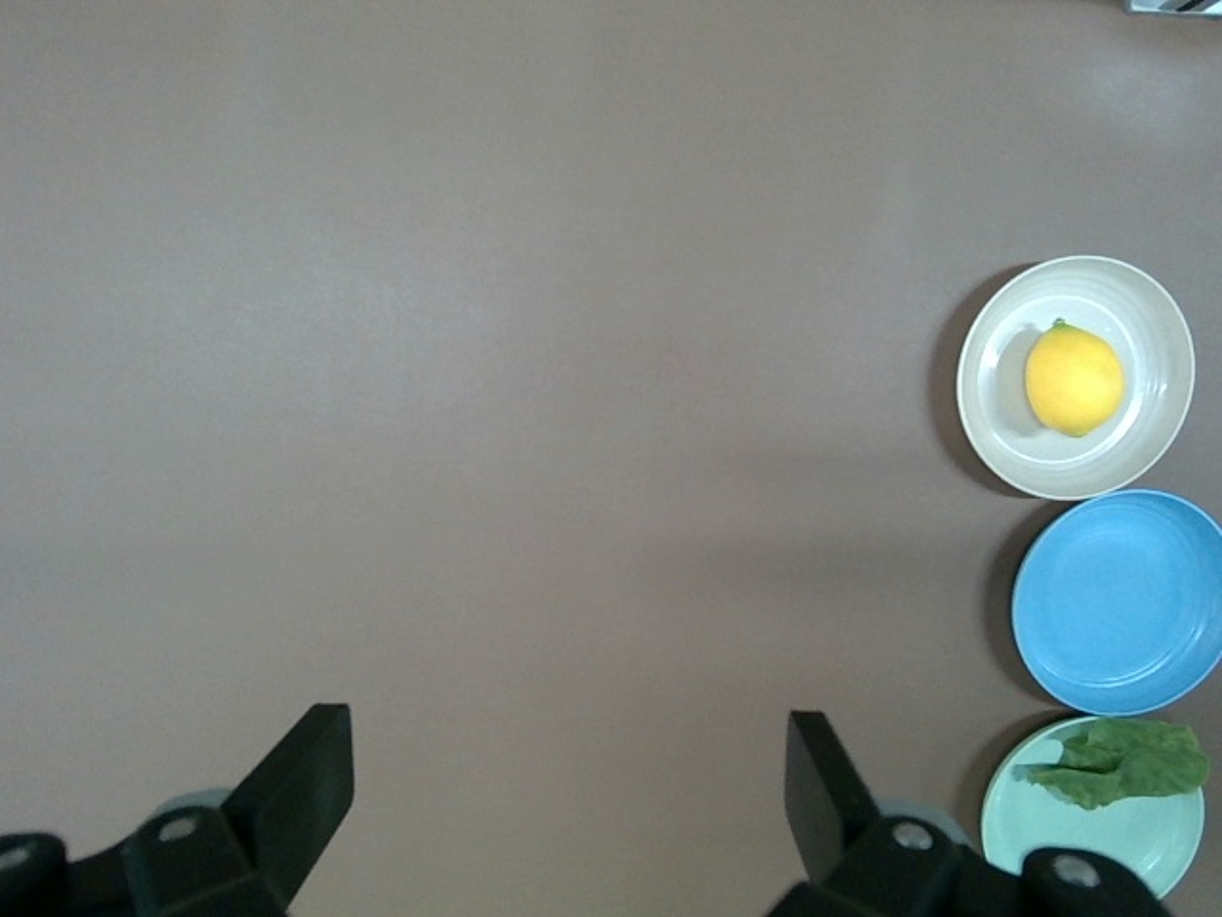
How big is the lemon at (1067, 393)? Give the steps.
Actual size ~ 7.4 cm
Edge pixels: (1051, 427), (1096, 337)
Apparent size = sqrt((1096 - 1051)**2 + (427 - 337)**2) = 101 px
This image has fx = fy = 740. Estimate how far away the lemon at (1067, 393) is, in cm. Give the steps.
Distance = focal length * actual size / apparent size = 740 * 7.4 / 101 = 54.2 cm
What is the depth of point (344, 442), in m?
0.604
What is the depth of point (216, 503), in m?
0.605
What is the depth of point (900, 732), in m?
0.652
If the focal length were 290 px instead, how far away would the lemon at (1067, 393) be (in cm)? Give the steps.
Distance = focal length * actual size / apparent size = 290 * 7.4 / 101 = 21.2 cm
